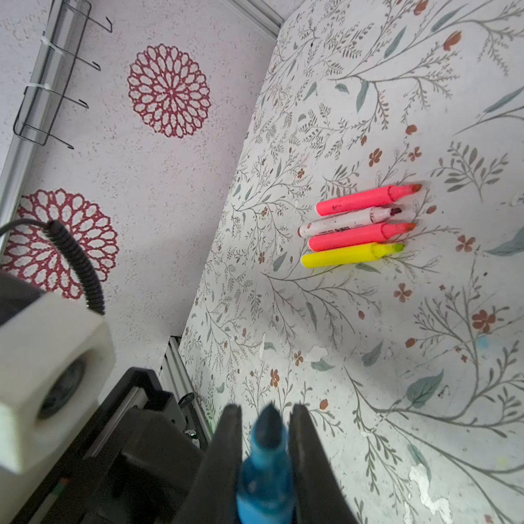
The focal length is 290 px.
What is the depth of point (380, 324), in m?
0.240
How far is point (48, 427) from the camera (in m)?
0.079
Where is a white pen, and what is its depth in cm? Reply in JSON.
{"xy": [372, 215], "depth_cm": 26.1}
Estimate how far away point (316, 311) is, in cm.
30.9
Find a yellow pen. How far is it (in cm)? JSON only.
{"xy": [370, 252], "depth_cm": 25.5}
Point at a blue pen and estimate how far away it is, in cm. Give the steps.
Pixel: (265, 483)
Endpoints: (243, 464), (291, 464)
Size in the image = 291 - 243 = 48 px
Real size ≈ 1.1 cm
Distance = focal length · real size / size in the image = 290 · 1.1 / 48 = 6.6 cm
